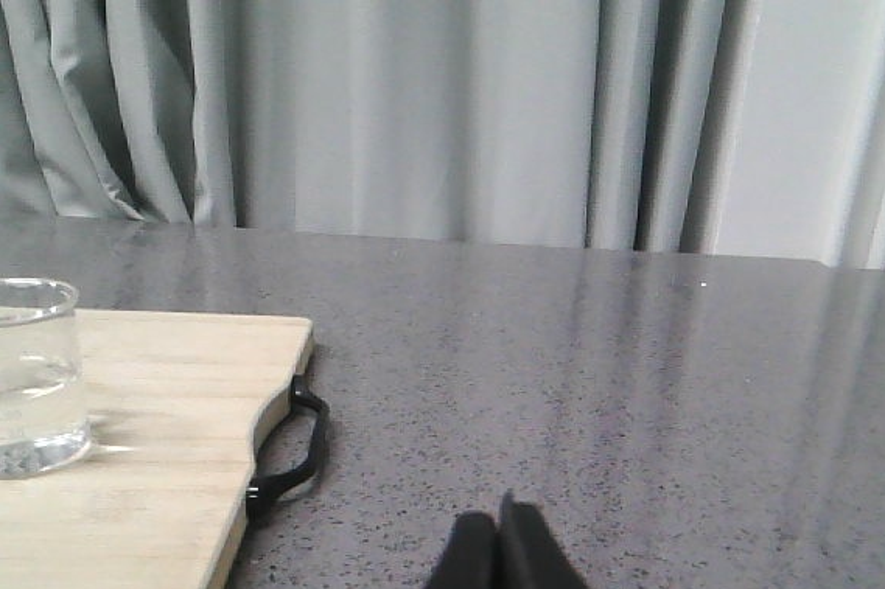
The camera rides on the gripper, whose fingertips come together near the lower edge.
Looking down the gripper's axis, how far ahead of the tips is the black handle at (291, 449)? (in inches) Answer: 8.4 in
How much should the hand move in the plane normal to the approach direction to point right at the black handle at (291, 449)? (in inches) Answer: 3.6 in to the left / 3.6 in down
